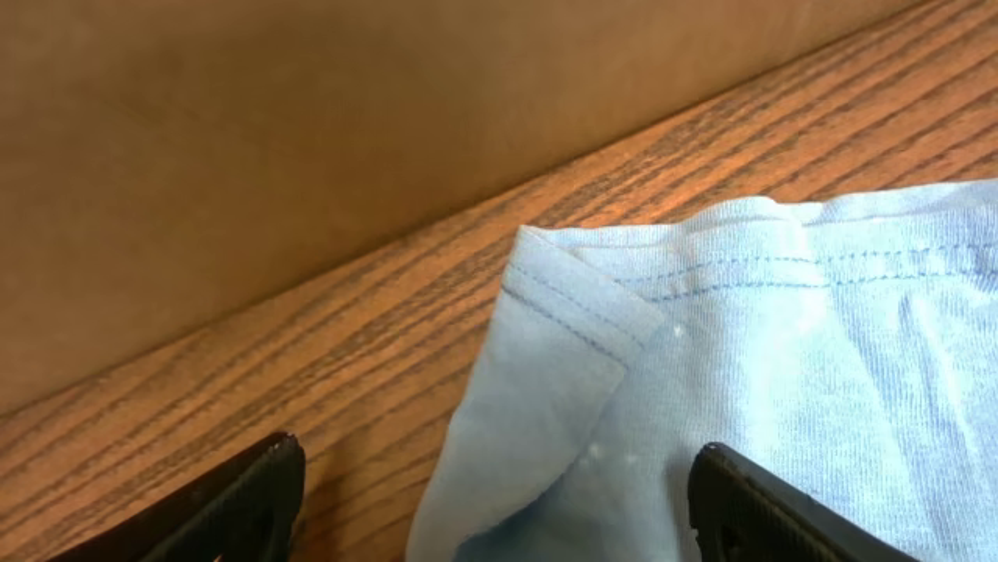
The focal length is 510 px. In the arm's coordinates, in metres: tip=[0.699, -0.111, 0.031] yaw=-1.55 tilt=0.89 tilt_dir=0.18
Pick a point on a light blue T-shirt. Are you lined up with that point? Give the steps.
Light blue T-shirt: pixel (774, 328)
Spot straight below the gripper: (518, 471)
Error right in the picture ≈ 0.063 m
Error up in the picture ≈ 0.032 m
Picture right, in the arm's axes = (cos(yaw), sin(yaw)) = (cos(-1.55), sin(-1.55)) = (0.021, -1.000)
Picture up, in the arm's axes = (-sin(yaw), cos(yaw)) = (1.000, 0.021)
Move = error right × picture right + error up × picture up = 0.063 × (0.021, -1.000) + 0.032 × (1.000, 0.021) = (0.033, -0.062) m
New position = tip + move = (0.699, -0.111) + (0.033, -0.062) = (0.732, -0.173) m
Length of the move = √(0.033² + (-0.062)²) = 0.070 m
Lined up (within 0.02 m)? 0.070 ≥ 0.02, so no
